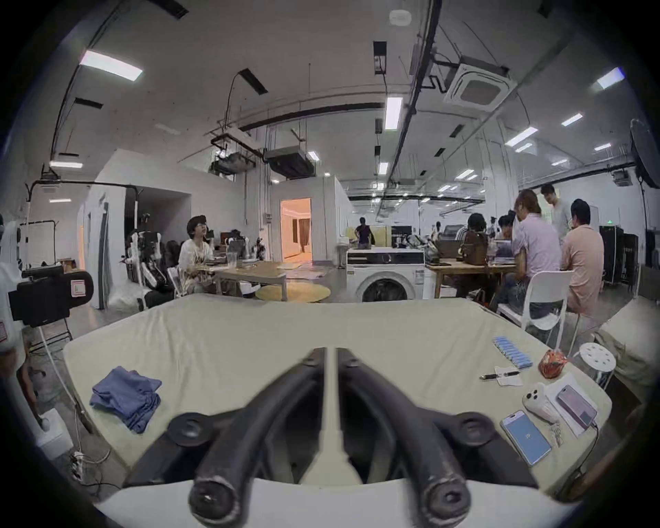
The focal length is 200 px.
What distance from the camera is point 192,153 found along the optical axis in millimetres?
5643

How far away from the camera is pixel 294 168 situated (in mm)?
5441

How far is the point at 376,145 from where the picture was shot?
7.152 metres

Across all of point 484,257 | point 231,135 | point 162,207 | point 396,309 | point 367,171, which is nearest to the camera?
point 396,309

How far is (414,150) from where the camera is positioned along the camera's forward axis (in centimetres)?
728.0

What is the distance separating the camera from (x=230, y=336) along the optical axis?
69.4 centimetres

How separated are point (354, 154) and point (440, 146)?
392.4 cm

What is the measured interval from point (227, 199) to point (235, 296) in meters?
4.597

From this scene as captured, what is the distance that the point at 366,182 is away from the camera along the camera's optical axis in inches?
315.11

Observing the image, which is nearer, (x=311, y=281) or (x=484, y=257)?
(x=484, y=257)

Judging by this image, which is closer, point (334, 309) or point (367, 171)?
point (334, 309)

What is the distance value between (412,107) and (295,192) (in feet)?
14.608

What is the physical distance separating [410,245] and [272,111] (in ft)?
19.491

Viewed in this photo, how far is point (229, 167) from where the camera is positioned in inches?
197.91

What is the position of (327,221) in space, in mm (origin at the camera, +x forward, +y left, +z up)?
(6279, 97, 1410)

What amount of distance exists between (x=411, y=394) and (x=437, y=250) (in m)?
1.415

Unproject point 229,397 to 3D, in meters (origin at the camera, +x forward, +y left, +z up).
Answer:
(0.367, 0.249, -0.328)

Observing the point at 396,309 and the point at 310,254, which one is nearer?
the point at 396,309

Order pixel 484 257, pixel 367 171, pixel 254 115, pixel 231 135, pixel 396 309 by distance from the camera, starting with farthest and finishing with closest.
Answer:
pixel 367 171 → pixel 254 115 → pixel 231 135 → pixel 484 257 → pixel 396 309

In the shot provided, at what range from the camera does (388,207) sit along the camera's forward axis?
7884 millimetres

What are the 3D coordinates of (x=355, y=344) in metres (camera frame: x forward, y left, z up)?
(0.656, -0.091, -0.286)

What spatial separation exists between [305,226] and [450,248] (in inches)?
223.69

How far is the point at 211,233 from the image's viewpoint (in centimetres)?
345.8
